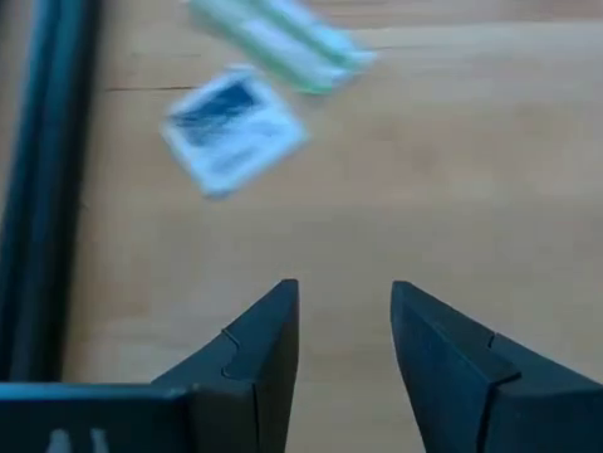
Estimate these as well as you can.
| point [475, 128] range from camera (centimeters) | 18.5 |
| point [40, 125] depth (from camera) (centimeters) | 17.9 |
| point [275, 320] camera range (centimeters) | 7.8 |
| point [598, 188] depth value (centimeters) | 17.5 |
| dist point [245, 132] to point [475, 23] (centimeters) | 12.6 |
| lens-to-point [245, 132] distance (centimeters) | 18.9 |
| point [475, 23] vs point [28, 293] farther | point [475, 23] |
